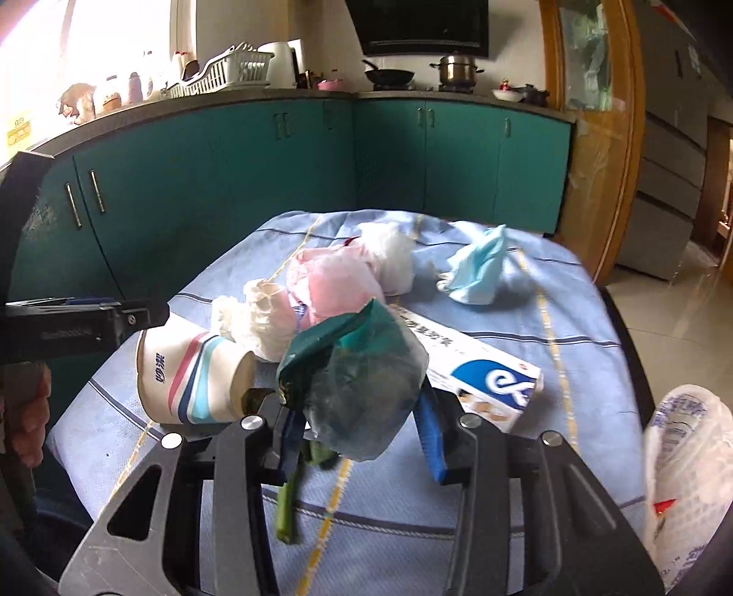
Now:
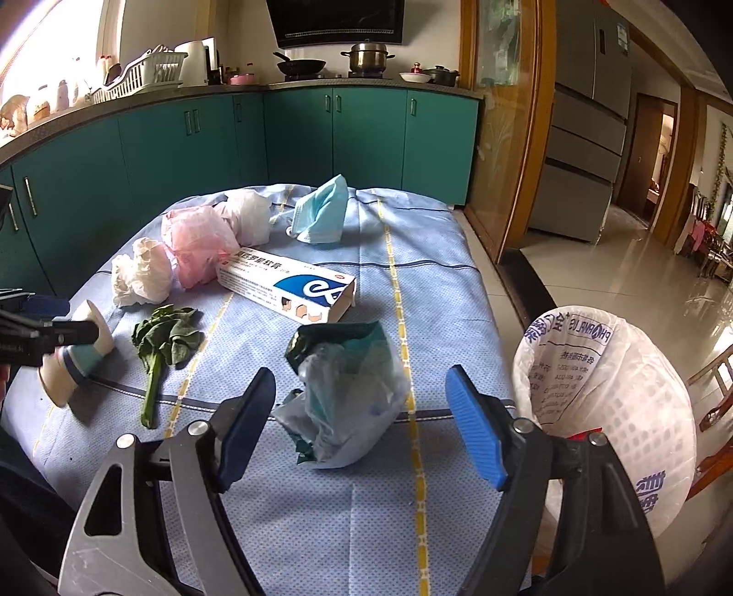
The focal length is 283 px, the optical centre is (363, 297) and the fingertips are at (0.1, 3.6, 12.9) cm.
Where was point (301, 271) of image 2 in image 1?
[478, 354]
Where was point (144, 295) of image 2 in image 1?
[261, 355]
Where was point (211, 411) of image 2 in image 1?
[380, 530]
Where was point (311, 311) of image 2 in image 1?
[495, 410]
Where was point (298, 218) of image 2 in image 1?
[458, 276]
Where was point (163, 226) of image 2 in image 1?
[292, 269]
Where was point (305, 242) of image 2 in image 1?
[460, 301]
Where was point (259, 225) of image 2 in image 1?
[405, 273]
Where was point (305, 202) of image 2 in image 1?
[468, 257]
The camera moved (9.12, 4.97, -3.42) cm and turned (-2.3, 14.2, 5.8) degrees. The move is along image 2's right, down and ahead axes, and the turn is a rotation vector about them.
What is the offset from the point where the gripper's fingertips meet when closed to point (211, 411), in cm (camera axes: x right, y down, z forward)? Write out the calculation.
Match in image 1: (380, 530)
Lens distortion: too large to triangulate
Depth ≈ 15.7 cm
Right of the camera ≈ -10.0 cm
Down from the camera ≈ 7.5 cm
Offset = (right, down, depth) − fingertips = (-10.0, 7.5, 15.7) − (0.1, 3.6, 12.9) = (-10.1, 3.9, 2.8) cm
Between the fingers? no
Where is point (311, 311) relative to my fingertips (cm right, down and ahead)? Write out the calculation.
Match in image 1: (495, 410)
Lens distortion: too large to triangulate
Depth ≈ 21.4 cm
Right of the camera = (x − centre x) × depth / focal length = (311 − 363) × 21.4 / 283 = -3.9 cm
Down from the camera = (y − centre y) × depth / focal length = (311 − 297) × 21.4 / 283 = 1.1 cm
Offset = (right, down, depth) − fingertips = (-3.9, 1.1, 21.4) − (0.1, 3.6, 12.9) = (-4.0, -2.5, 8.5) cm
Between the fingers? no
